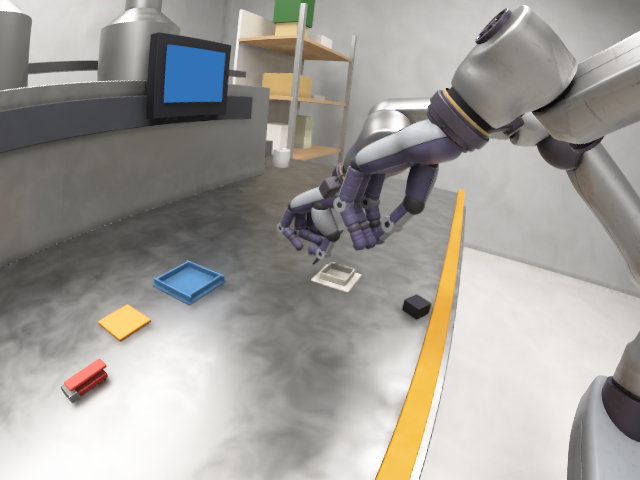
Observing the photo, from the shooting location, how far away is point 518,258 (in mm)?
2934

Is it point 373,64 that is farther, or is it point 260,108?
point 373,64

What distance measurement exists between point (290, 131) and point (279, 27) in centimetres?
86.0

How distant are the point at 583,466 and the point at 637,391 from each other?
15.4cm

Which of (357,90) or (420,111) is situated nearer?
(420,111)

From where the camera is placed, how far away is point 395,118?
1.327ft

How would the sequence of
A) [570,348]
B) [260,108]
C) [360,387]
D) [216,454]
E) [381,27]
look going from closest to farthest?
[216,454]
[360,387]
[260,108]
[570,348]
[381,27]

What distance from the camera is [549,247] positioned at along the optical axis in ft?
9.026

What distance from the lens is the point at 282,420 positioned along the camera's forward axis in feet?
1.012

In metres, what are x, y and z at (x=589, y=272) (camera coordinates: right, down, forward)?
(2.786, 0.336, 2.606)

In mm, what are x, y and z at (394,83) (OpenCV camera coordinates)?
(728, -1530, 2924)

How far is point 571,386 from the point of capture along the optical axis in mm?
1376

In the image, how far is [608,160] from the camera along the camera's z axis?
338 millimetres

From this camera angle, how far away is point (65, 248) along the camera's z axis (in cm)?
57.0

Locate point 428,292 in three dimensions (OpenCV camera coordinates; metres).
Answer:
(0.200, 0.097, 0.580)

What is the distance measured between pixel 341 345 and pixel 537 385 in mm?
1656

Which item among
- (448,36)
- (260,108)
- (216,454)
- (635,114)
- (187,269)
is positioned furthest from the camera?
(448,36)

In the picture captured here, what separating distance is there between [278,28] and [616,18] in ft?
10.391

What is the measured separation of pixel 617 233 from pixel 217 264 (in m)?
0.687

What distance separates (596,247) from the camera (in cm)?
250.7

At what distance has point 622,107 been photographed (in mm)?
152

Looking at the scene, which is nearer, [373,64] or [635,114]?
[635,114]

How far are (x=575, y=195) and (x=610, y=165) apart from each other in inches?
117.06
